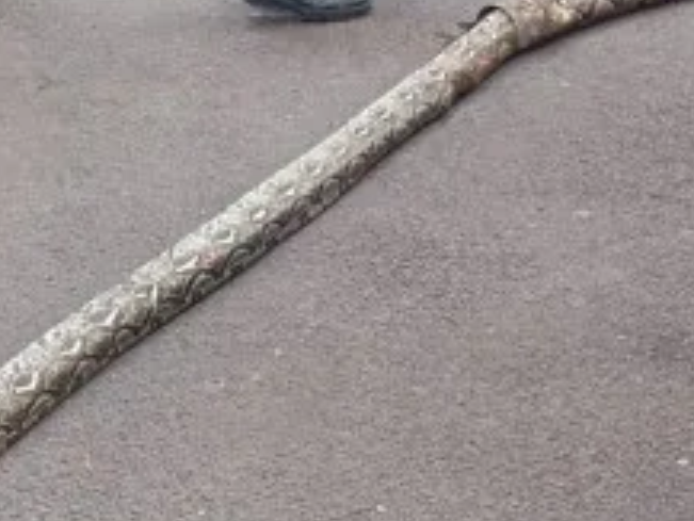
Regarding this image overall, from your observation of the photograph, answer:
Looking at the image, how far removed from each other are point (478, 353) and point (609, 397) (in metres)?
0.31

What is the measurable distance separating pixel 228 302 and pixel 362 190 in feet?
2.16

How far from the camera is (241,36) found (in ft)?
18.6

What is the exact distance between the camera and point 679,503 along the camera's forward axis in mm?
3284

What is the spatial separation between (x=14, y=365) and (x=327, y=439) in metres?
0.65

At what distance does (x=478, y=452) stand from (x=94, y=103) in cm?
213

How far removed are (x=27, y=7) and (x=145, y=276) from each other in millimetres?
2268

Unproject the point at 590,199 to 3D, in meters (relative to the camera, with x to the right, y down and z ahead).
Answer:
(0.58, -0.14, 4.47)

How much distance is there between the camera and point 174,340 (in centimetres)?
391

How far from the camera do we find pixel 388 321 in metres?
3.95

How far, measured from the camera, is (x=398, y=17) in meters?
5.74

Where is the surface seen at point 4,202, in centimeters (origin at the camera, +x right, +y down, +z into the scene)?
(-86, -14, 458)

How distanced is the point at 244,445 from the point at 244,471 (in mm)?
95

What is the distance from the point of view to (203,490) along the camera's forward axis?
337 centimetres

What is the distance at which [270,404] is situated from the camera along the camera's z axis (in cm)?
366

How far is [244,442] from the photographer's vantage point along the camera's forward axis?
3524mm

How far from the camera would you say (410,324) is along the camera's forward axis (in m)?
3.94

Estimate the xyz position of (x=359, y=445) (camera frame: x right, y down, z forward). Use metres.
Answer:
(0.02, 0.35, 3.50)
